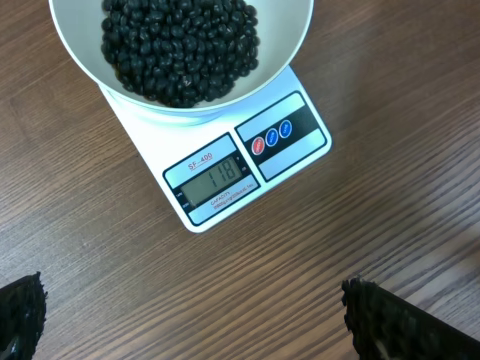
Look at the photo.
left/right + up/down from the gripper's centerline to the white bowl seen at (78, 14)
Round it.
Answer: Slide 9 cm to the left and 8 cm up.
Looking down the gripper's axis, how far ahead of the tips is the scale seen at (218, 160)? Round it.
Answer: Around 19 cm to go.
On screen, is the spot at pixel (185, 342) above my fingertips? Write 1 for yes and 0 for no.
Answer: 0.
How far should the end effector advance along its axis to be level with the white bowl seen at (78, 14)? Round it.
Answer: 18 cm along the approach axis.
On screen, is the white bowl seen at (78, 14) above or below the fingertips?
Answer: In the photo, the white bowl seen at (78, 14) is above the fingertips.
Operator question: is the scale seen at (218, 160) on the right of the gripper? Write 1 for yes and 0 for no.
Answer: 1
